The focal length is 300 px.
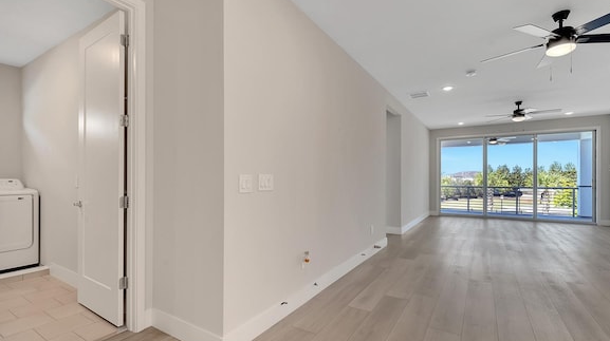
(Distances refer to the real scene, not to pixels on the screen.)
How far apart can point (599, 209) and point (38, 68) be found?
11505 mm

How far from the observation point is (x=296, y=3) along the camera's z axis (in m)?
2.75

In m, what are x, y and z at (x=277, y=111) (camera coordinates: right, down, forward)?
(-0.23, -0.50, 2.53)

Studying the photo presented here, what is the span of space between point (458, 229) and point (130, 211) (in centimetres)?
661

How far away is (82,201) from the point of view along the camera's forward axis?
8.95 feet

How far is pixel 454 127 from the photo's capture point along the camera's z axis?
9.15 meters

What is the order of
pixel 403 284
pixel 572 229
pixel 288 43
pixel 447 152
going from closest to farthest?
pixel 288 43 → pixel 403 284 → pixel 572 229 → pixel 447 152

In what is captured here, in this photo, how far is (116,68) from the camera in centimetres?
241

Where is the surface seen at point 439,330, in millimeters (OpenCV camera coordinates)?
(1043, 1247, 2347)

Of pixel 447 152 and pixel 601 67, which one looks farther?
pixel 447 152

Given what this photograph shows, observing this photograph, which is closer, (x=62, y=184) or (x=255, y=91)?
(x=255, y=91)

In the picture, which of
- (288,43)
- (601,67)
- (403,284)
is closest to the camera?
(288,43)

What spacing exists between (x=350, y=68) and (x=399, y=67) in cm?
83

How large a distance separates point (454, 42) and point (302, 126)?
2115mm

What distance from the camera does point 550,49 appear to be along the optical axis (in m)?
2.92

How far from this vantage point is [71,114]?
3366mm

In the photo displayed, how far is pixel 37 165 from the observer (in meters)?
3.85

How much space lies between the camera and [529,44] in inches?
136

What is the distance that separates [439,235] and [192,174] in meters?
5.37

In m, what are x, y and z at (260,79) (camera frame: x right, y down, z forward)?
(-0.35, -0.72, 2.35)

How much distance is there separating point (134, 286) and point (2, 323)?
3.99ft

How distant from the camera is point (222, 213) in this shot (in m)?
2.03
